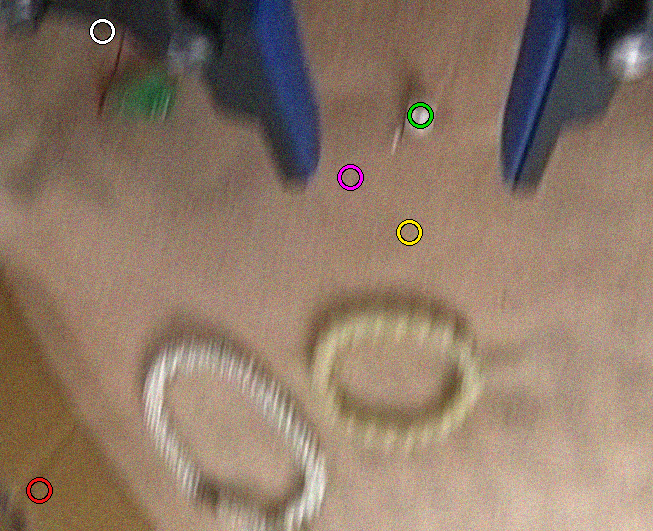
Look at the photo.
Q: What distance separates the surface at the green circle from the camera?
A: 6.6 inches
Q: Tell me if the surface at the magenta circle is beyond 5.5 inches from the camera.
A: yes
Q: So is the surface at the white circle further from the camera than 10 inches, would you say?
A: no
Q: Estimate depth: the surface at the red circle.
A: 9.7 inches
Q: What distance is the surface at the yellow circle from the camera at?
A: 7.4 inches
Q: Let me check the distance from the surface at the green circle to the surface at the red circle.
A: 9.1 inches
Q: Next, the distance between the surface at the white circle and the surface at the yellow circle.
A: 5.3 inches
